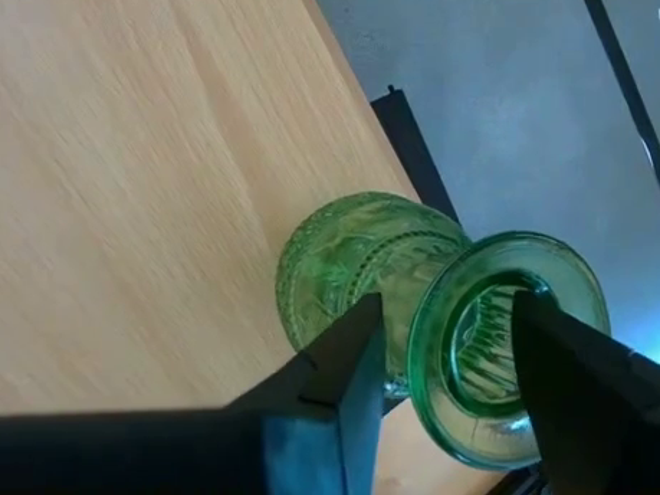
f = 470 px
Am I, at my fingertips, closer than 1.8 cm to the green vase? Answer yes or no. no
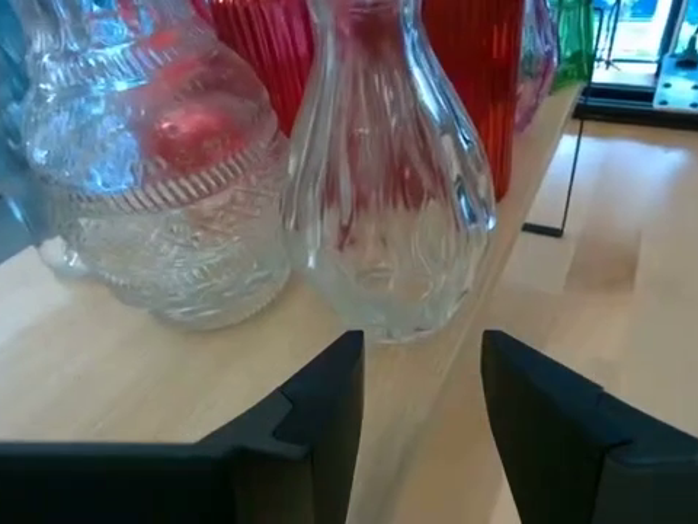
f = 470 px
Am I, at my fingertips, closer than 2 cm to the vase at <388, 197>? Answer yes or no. no
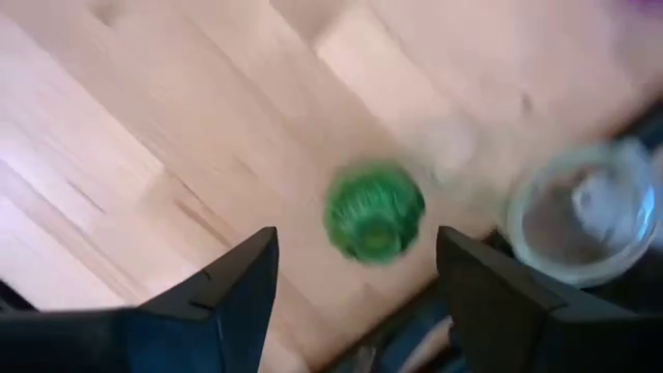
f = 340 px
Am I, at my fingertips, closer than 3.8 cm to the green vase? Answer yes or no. no
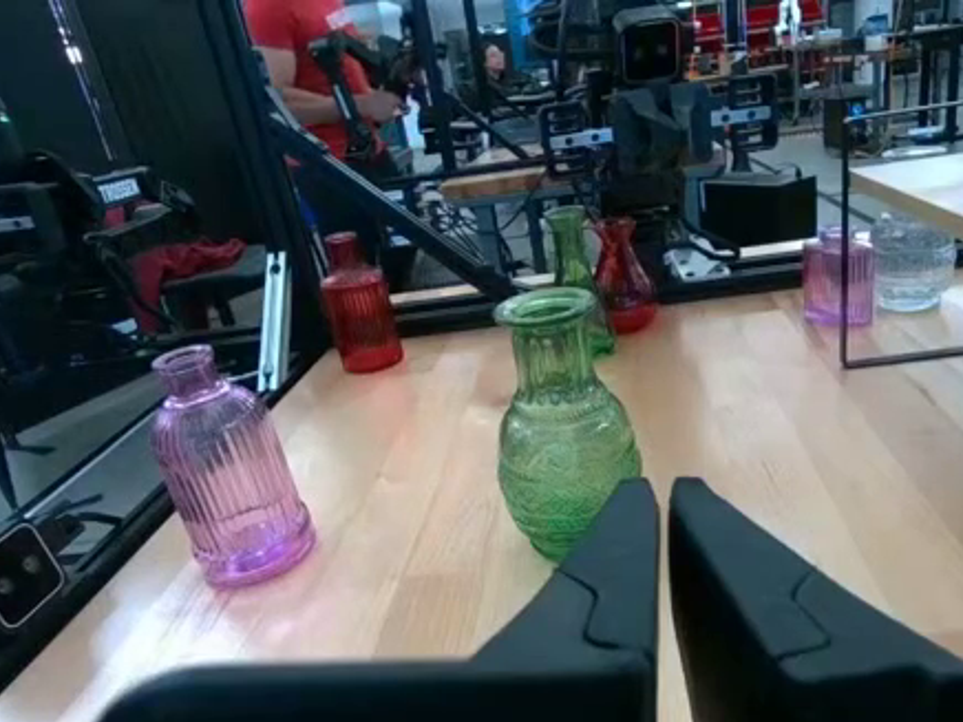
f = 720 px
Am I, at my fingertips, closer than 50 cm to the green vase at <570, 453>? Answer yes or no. yes
